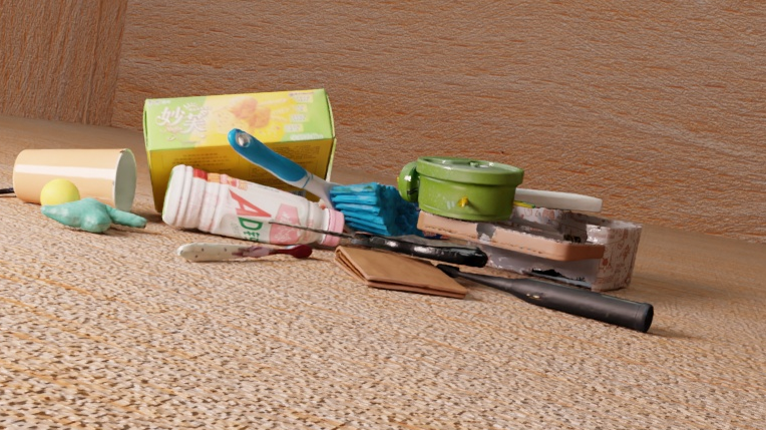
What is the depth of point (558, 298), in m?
0.863
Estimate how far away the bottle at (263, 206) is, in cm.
101.7
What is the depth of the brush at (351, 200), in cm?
105.2
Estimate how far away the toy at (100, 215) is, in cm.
92.0
